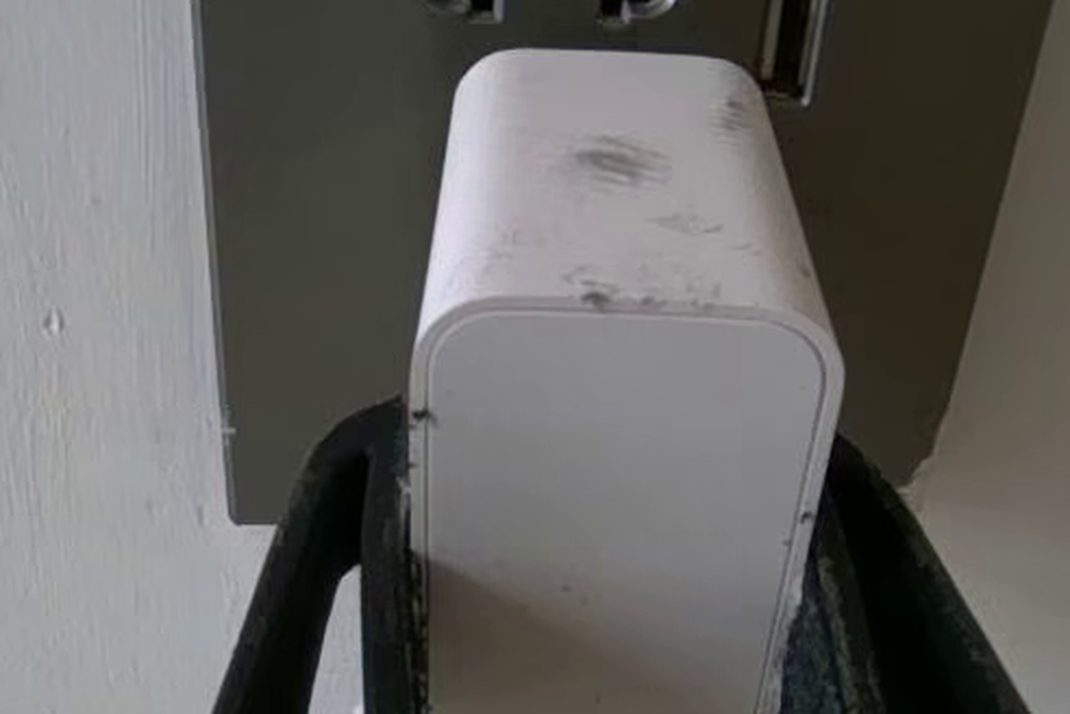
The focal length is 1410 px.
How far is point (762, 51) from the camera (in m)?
0.147
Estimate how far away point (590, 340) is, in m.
0.099
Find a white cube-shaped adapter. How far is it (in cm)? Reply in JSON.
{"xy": [623, 388], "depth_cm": 10.1}
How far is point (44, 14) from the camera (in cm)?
15.1
